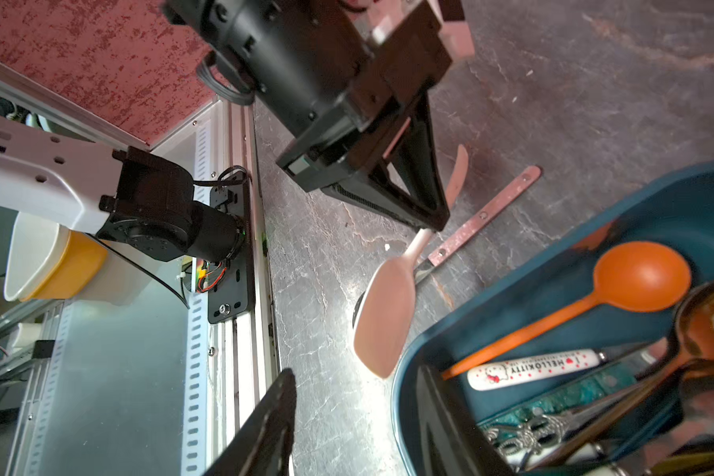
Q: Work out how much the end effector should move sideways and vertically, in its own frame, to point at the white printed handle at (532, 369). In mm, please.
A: 121 mm right, 73 mm down
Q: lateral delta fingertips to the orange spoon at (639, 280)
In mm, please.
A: 180 mm right
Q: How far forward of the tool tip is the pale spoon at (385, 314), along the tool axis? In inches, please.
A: 2.0 in
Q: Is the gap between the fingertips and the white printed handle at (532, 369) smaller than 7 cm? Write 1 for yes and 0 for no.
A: 0
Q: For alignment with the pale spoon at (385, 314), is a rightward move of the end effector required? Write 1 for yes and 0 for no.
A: 1
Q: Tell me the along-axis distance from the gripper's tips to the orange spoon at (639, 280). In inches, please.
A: 3.1 in
